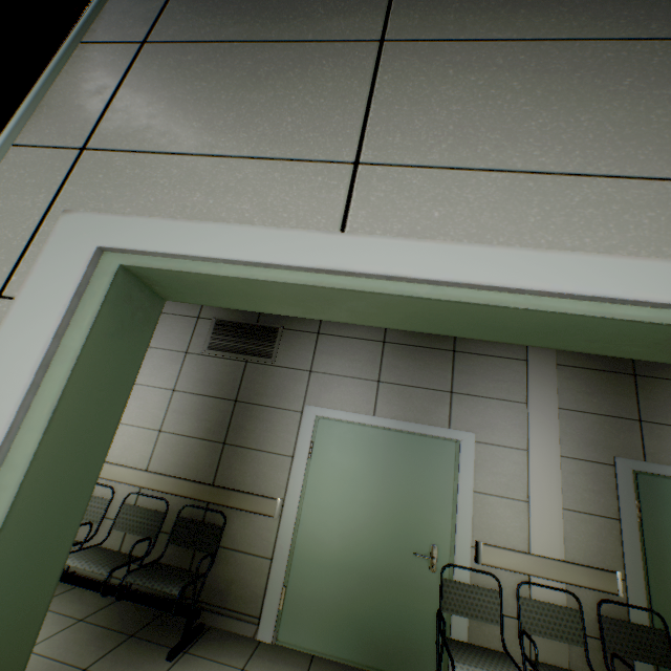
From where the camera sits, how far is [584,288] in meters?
0.65

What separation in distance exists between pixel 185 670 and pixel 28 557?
2842 millimetres

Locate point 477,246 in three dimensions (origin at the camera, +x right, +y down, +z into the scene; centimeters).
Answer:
(30, -19, 71)

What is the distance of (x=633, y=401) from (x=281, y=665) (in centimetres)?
421

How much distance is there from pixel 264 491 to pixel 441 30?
3.81 metres

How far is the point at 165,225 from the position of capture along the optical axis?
0.82m

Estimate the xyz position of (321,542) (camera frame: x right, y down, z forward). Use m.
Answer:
(-0.14, 2.06, 3.35)

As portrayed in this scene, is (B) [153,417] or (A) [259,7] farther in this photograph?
(B) [153,417]

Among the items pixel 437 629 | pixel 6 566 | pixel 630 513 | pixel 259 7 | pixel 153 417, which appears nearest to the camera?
pixel 6 566

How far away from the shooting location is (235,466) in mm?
3717

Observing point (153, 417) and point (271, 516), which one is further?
point (153, 417)

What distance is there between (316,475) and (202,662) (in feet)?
5.46

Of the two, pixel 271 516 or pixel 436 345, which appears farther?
pixel 436 345

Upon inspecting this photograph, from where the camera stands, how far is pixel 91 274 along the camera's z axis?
814 mm

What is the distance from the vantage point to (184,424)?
12.9 ft

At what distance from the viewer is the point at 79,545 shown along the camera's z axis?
3.60 meters

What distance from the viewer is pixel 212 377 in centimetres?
411

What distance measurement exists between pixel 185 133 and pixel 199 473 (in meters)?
3.64

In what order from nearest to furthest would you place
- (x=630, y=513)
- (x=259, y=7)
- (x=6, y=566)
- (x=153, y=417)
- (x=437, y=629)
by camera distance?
(x=6, y=566)
(x=259, y=7)
(x=437, y=629)
(x=630, y=513)
(x=153, y=417)

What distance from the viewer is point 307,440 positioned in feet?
12.1

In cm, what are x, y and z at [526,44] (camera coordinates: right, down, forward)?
(54, -82, 95)

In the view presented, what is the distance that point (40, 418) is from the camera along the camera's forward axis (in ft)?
2.30

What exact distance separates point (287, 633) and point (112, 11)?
4.41 m
